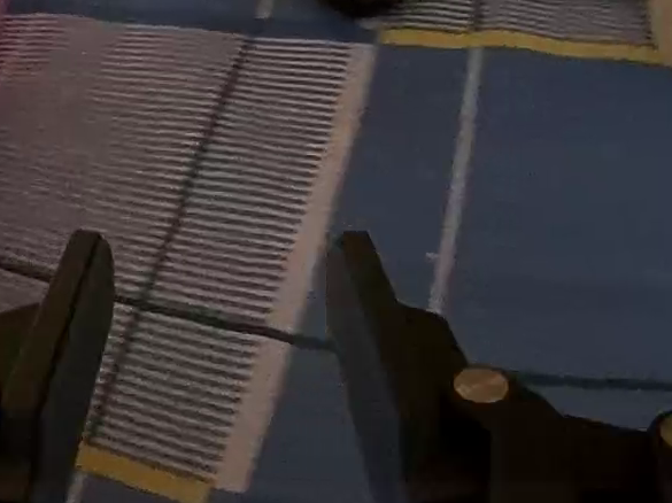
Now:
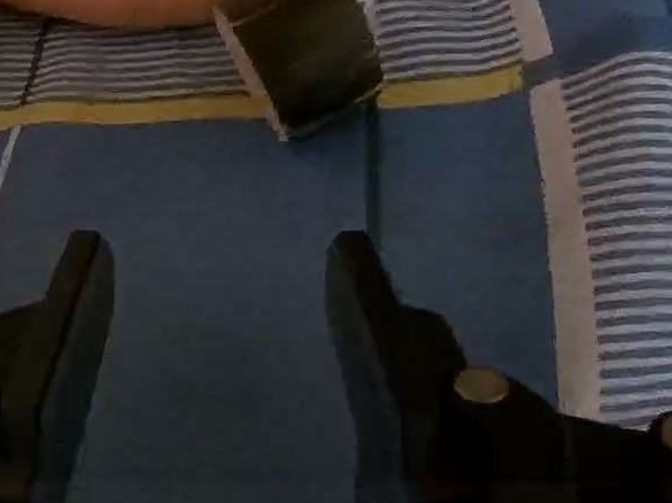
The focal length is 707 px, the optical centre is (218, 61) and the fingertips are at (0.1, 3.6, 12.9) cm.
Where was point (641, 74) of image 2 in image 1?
out of view
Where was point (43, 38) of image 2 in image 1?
out of view
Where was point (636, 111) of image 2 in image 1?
out of view
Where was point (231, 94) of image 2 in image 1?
[643, 45]
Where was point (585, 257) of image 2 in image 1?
out of view
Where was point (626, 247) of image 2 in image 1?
out of view
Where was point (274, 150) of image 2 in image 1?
out of view
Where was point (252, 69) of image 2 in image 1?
out of view
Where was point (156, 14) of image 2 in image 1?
out of view
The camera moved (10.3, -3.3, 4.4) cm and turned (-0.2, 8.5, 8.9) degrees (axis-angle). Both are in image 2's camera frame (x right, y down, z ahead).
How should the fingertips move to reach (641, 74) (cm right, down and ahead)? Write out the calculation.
In image 1: out of view, so can't triangulate
Estimated depth ~ 13.4 cm
Right of the camera ~ 9.2 cm
Down from the camera ~ 0.3 cm
Offset = (right, down, depth) - fingertips = (9.2, 0.3, 13.4) - (0.1, 3.6, 12.9) = (9.1, -3.3, 0.5) cm
Between the fingers? no
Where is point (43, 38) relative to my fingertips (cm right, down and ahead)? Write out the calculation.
In image 1: out of view, so can't triangulate
Estimated depth ~ 20.3 cm
Right of the camera = (x - centre x) * depth / focal length = (43 - 218) * 20.3 / 707 = -5.0 cm
Down from the camera = (y - centre y) * depth / focal length = (38 - 61) * 20.3 / 707 = -0.7 cm
Offset = (right, down, depth) - fingertips = (-5.0, -0.7, 20.3) - (0.1, 3.6, 12.9) = (-5.1, -4.3, 7.4) cm
Between the fingers? no
